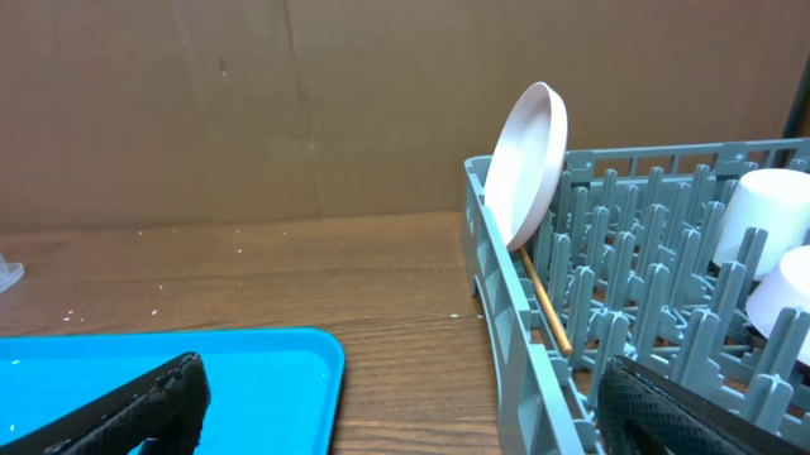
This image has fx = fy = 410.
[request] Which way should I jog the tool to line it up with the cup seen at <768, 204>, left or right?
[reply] right
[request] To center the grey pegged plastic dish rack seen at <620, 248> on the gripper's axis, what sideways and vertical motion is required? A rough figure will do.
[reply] right: 18 cm; down: 9 cm
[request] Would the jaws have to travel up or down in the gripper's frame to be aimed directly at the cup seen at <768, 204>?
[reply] down
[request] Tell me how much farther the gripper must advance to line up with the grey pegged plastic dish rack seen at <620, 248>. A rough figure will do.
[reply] 24 cm
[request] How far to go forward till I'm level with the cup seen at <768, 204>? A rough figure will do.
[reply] 25 cm
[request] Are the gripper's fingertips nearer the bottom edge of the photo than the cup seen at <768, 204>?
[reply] yes
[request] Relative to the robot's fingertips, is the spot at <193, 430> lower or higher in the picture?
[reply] lower
